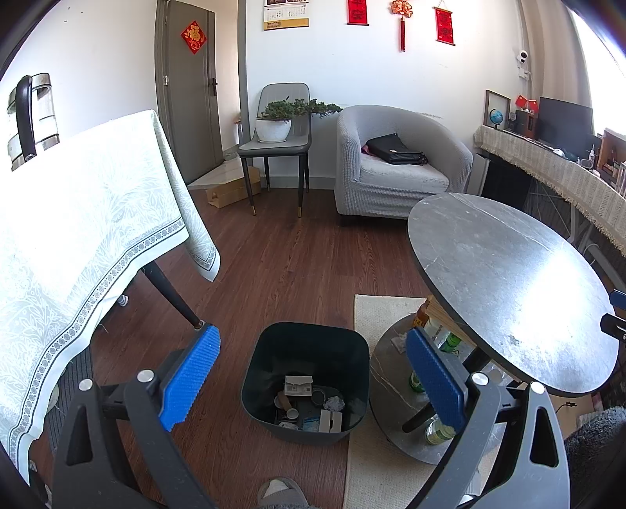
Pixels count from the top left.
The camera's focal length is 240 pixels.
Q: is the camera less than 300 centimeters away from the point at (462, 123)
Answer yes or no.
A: Yes
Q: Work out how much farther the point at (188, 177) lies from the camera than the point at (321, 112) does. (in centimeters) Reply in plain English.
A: It's 83 centimeters farther away.
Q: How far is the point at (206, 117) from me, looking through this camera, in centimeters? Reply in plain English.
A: The camera is 211 centimeters from the point at (206, 117).
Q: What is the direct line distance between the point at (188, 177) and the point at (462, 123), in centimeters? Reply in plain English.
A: About 248 centimeters, straight-line.
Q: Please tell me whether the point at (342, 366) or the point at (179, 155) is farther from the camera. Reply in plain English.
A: I'd go with the point at (179, 155).
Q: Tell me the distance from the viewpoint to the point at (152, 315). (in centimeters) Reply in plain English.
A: I'd estimate 83 centimeters.
